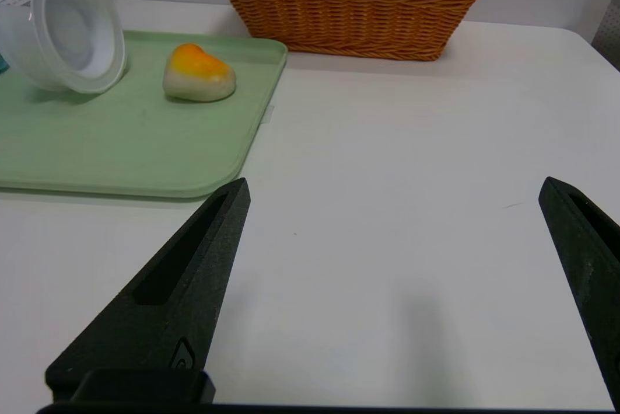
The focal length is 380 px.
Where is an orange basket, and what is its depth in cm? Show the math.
Location: (357, 23)
Opposite edges: (247, 27), (456, 27)
Apparent size = 456 - 247 = 209 px
Physical size ~ 23.6 cm
Distance from the camera = focal length * physical size / apparent size = 380 * 23.6 / 209 = 42.9 cm
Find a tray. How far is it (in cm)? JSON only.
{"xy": [118, 152], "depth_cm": 29.0}
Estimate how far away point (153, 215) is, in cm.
24.5
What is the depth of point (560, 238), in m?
0.105
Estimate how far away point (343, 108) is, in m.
0.358
